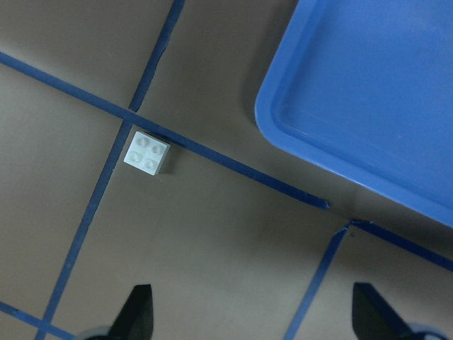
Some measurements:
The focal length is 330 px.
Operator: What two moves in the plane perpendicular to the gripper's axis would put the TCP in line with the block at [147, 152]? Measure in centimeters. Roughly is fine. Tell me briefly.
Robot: Shift 9 cm to the left and 6 cm up.
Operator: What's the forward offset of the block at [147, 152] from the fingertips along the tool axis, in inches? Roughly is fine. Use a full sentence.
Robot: Along the gripper's pointing direction, the block at [147, 152] lies ahead of the fingertips by 6 in.
